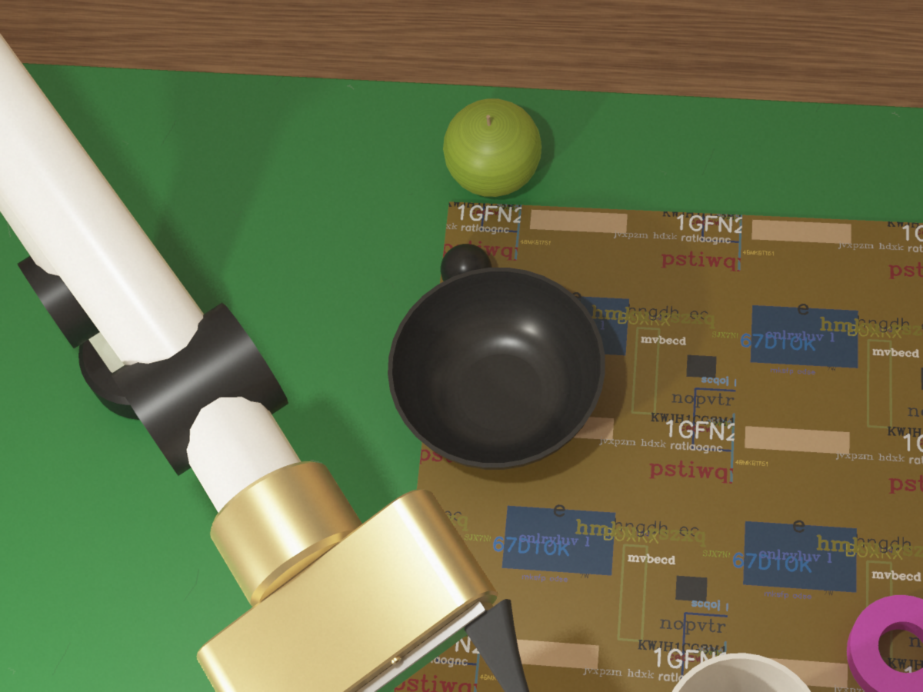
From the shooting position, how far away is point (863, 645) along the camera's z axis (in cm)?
106.5

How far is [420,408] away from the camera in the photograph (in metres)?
1.152

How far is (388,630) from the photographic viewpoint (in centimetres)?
81.8

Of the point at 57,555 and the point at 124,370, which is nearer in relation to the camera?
the point at 124,370

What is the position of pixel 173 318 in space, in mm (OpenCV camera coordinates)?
(-145, -14, 877)

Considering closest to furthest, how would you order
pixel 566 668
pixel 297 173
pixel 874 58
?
pixel 566 668 < pixel 297 173 < pixel 874 58

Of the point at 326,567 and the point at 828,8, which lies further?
the point at 828,8

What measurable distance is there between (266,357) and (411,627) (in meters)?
0.421

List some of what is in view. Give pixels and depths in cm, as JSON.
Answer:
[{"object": "bowl", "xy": [496, 367], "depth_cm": 117.7}]

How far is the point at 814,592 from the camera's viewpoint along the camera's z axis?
110.0 cm

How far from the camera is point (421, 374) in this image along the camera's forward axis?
3.820 feet

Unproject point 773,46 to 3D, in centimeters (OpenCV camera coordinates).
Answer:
(36.3, -34.9, 202.6)

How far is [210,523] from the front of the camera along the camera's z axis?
115.6 cm

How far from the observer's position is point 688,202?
1.222 metres

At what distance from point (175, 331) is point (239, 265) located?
1.185 ft

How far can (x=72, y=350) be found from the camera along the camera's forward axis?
1216mm

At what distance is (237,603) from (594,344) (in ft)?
0.944

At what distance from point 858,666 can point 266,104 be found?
58.2 centimetres
